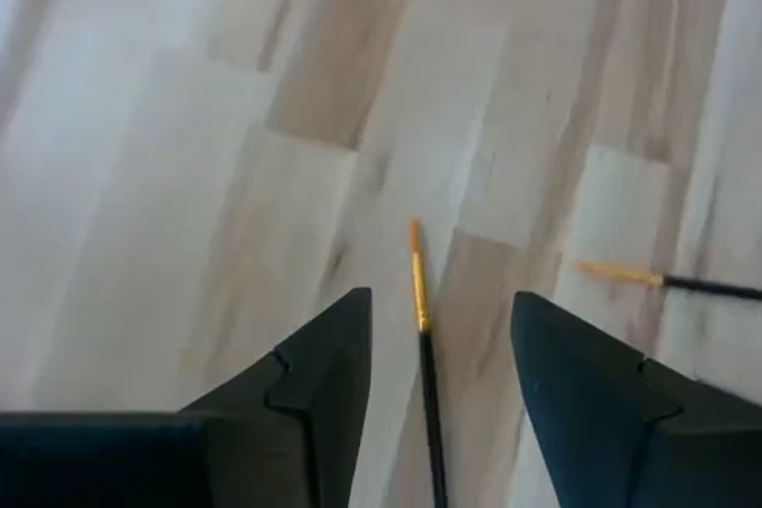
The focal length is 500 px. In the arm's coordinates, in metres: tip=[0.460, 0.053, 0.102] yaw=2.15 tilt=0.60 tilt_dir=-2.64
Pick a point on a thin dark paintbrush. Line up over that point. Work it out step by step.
Thin dark paintbrush: at (427, 357)
Where the gripper would land: (416, 339)
Gap right in the image ≈ 0.005 m
Gap up in the image ≈ -0.008 m
Image right, in the arm's axes = (cos(yaw), sin(yaw)) = (cos(2.15), sin(2.15)) = (-0.547, 0.837)
Image up, in the arm's axes = (-sin(yaw), cos(yaw)) = (-0.837, -0.547)
Move = gap right × image right + gap up × image up = 0.005 × (-0.547, 0.837) + (-0.008) × (-0.837, -0.547) = (0.004, 0.009) m
New position = tip + move = (0.460, 0.053) + (0.004, 0.009) = (0.464, 0.062) m
Distance to move = √(0.004² + 0.009²) = 0.010 m
Already lined up (within 0.02 m)? 0.010 < 0.02, so yes
